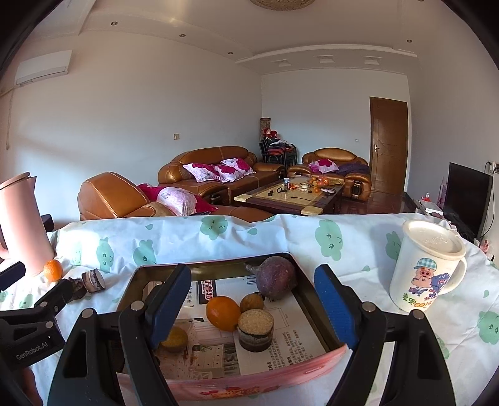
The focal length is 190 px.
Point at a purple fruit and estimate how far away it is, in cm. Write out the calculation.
Pixel: (276, 277)
Edges: (256, 285), (292, 263)
Span in the image = sqrt((292 - 256)^2 + (285 - 263)^2) = 42 px
True span ≈ 4.8 cm
Depth = focal length * true span / span in the image = 190 * 4.8 / 42 = 21.7 cm
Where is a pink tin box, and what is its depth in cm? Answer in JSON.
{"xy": [249, 379], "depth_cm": 9.2}
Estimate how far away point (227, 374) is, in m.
0.125
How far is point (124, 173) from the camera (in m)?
2.013
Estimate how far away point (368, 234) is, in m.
0.260
